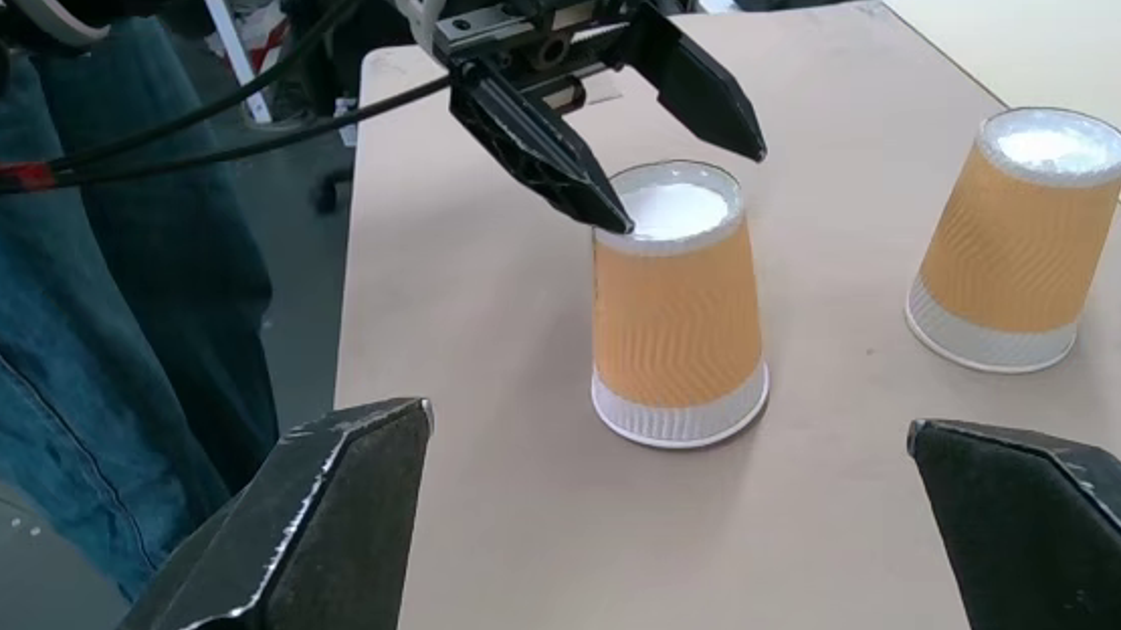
- What does the cup at (x=679, y=372) measure across, in m?
= 0.057
- Along whichever side is longest, how long is the cup at (x=679, y=372), in m?
= 0.103
